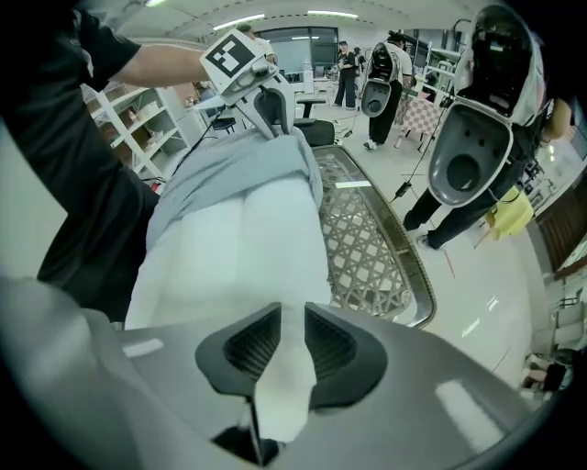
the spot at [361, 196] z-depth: 36 centimeters.
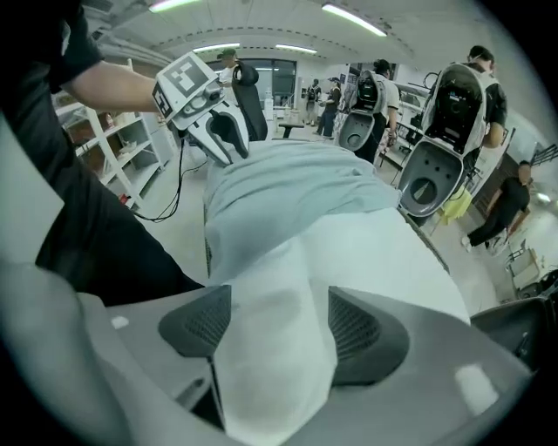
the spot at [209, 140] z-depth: 18 centimeters.
